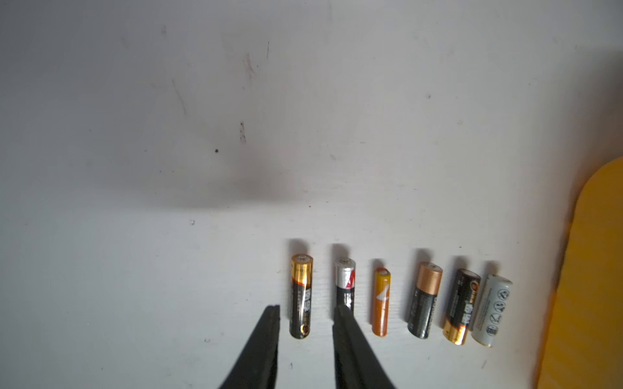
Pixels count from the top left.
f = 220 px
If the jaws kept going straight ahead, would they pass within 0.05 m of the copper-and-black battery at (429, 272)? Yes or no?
No.
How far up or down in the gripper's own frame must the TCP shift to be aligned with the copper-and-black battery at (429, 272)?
Down 0.026 m.
